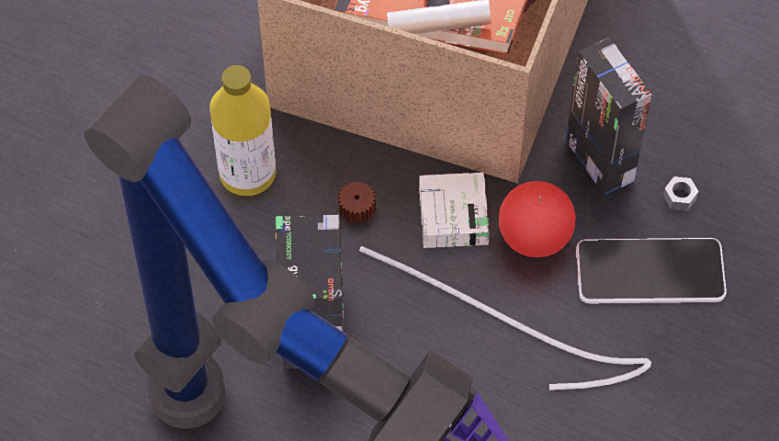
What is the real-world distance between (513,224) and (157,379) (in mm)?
417

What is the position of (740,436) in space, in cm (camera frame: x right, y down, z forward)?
(36.6, 22.6, 211.5)

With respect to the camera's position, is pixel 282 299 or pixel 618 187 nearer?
pixel 282 299

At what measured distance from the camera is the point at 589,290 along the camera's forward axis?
2192 millimetres

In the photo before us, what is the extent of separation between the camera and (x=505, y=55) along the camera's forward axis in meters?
2.351

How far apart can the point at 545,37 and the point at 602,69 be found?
71 mm

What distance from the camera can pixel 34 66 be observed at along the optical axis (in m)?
2.348

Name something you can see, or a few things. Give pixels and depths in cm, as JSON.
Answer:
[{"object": "bottle", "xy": [242, 134], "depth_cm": 215.0}, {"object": "gear", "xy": [356, 202], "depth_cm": 222.9}]

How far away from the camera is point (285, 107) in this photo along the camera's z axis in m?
2.306

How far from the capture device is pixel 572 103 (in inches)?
87.56

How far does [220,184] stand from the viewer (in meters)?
2.269

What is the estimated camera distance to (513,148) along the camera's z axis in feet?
7.249

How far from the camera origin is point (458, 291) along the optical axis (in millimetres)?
2195

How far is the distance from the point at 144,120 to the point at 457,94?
0.580 metres

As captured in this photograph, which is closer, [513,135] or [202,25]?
[513,135]

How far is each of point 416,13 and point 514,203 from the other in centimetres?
23.0

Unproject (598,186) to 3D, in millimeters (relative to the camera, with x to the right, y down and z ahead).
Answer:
(233, -37, 2266)

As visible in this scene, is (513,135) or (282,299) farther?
(513,135)
